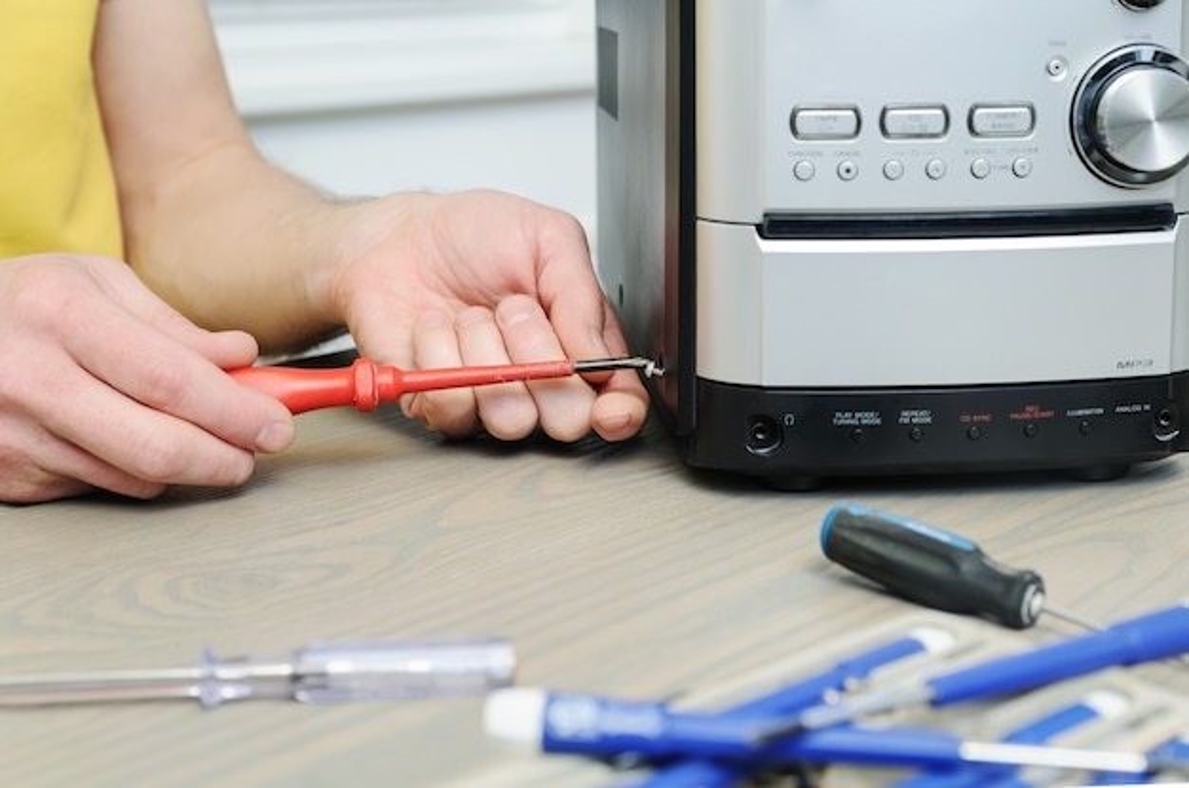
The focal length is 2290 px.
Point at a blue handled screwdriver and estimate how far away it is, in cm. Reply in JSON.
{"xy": [935, 566], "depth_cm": 70.9}
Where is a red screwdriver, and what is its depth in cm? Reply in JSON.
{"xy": [399, 380], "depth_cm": 83.5}
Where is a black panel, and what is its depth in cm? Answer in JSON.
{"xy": [973, 225], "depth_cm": 78.4}
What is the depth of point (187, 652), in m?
0.693
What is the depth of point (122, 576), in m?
0.747
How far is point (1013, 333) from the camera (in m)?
0.791
